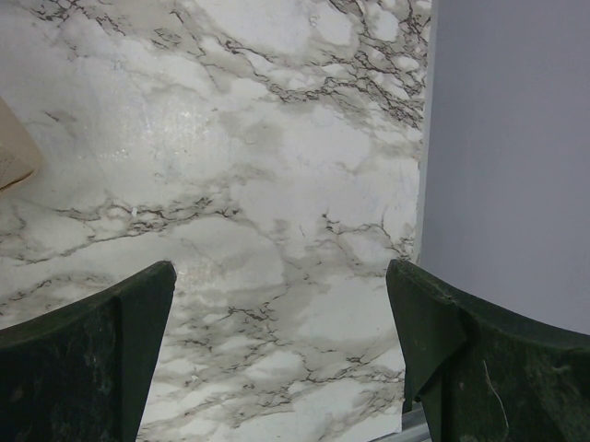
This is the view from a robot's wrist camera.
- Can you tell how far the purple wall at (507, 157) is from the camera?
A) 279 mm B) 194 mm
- A
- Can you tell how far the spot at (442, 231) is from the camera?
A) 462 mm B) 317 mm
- B
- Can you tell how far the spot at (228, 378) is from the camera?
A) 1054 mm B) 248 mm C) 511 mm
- B
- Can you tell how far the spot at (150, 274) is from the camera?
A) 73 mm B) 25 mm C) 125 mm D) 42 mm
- C
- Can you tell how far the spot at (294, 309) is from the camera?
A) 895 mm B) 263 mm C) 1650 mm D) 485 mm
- B
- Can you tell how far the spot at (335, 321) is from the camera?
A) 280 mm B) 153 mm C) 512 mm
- A
